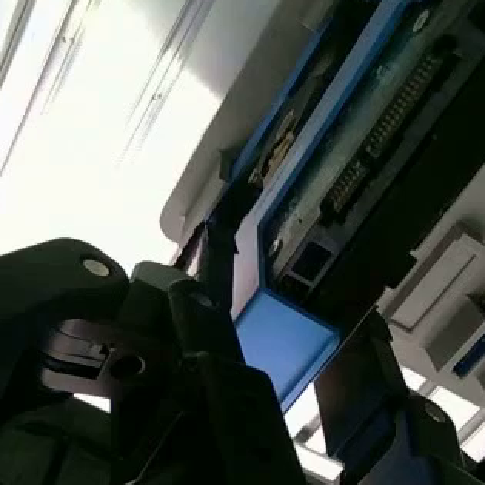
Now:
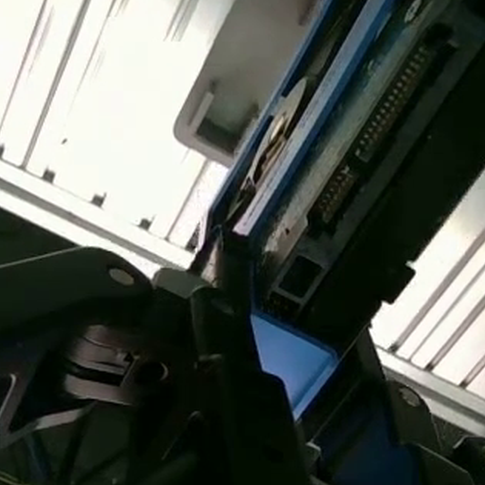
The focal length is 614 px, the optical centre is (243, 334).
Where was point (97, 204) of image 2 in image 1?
hidden
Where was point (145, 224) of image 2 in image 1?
hidden
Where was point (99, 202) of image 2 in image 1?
hidden
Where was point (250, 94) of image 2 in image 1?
hidden
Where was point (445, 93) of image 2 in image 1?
moved
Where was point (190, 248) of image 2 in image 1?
hidden
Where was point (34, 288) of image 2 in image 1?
on the gripper
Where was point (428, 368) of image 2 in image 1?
out of view
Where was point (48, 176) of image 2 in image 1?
out of view
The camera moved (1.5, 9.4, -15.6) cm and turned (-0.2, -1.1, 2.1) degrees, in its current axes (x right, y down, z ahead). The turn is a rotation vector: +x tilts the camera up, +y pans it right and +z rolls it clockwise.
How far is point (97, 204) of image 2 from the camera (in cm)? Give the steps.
Same point in image 1: hidden, so can't triangulate
Depth by eye ~ 47.5 cm
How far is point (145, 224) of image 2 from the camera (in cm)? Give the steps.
Same point in image 1: hidden, so can't triangulate
Depth by eye ~ 48.5 cm
